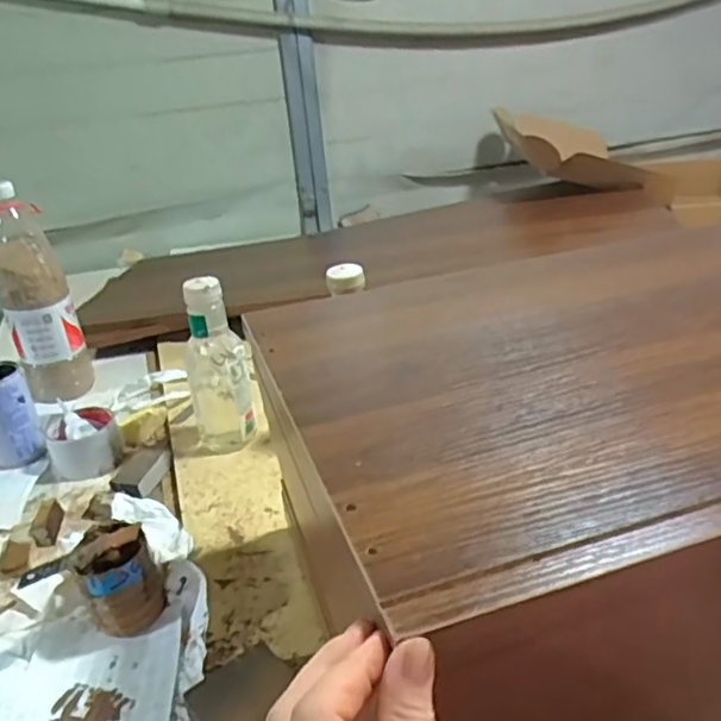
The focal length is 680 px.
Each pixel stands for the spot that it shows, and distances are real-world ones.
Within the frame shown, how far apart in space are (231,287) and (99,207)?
1.616ft

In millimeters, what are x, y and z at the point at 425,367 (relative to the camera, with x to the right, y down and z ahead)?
(42, 4, 439)

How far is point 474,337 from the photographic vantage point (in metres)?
0.470

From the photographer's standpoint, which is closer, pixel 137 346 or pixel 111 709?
pixel 111 709

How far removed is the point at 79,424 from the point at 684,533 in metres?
0.718

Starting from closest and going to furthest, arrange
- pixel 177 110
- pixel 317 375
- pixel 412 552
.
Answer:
pixel 412 552 < pixel 317 375 < pixel 177 110

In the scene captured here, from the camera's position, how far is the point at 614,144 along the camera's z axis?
1727 mm

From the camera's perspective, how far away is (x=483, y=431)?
14.45 inches

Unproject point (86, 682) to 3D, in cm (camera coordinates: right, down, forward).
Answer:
(-22.0, 25.9, 54.7)

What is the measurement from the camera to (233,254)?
1245mm

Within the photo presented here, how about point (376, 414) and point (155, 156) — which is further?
point (155, 156)

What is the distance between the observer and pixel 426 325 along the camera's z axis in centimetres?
49.4

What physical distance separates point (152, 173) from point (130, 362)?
19.79 inches

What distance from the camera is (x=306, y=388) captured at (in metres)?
0.425

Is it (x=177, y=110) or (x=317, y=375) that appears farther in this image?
(x=177, y=110)

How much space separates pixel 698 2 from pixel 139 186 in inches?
52.83

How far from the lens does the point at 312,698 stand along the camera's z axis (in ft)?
0.750

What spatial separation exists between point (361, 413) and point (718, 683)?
0.773ft

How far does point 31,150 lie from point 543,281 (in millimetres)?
1128

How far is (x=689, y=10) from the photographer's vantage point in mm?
1567

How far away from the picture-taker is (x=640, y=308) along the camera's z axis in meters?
0.493

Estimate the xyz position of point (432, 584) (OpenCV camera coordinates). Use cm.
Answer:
(2.9, 9.0, 27.2)

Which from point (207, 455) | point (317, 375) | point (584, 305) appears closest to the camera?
point (317, 375)
